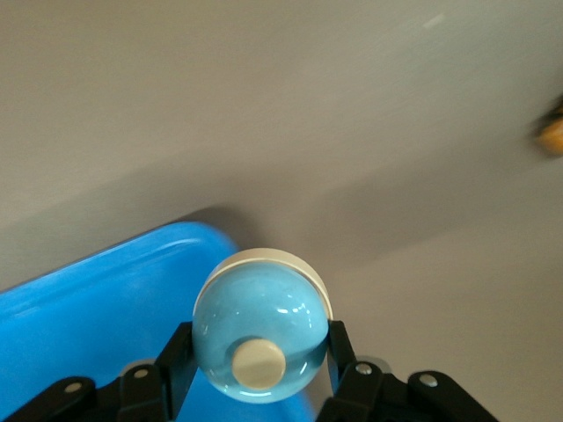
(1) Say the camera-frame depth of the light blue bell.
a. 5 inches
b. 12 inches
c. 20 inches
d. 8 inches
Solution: a.
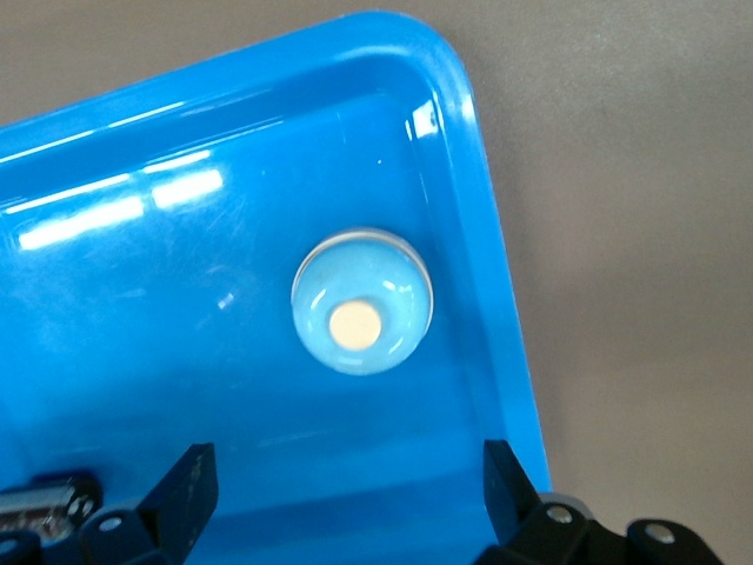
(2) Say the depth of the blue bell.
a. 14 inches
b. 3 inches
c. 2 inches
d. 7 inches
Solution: d.
